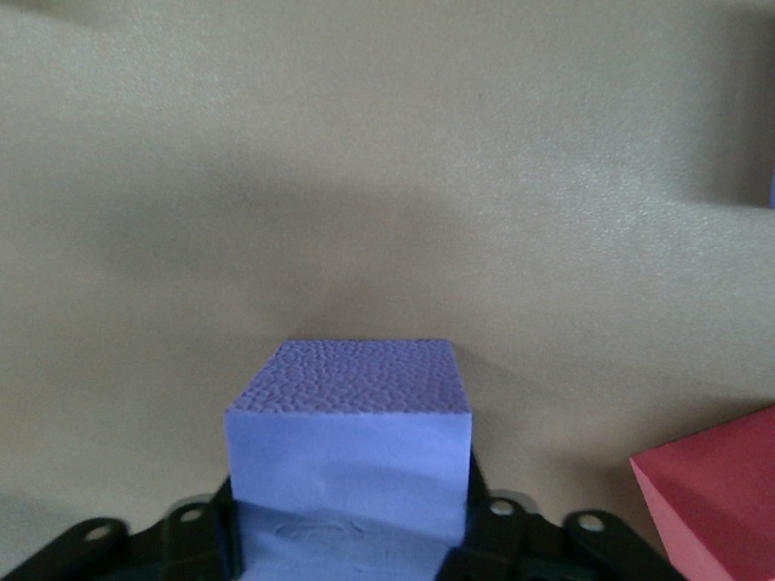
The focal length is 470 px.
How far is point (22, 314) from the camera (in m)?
0.17
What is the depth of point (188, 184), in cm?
16.1
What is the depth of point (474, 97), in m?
0.15
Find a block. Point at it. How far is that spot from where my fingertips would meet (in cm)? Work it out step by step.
Where the fingertips would meet: pixel (359, 463), depth: about 16.4 cm
Block: pixel (348, 435), depth: about 11.3 cm
Forward = object depth - fingertip depth = 11.3 - 16.4 = -5.1 cm
Right of the fingertips: about 0.1 cm
Down from the fingertips: about -2.5 cm
Straight-line distance = sqrt(forward^2 + right^2 + down^2) = sqrt((-5.1)^2 + 0.1^2 + (-2.5)^2) = 5.7 cm
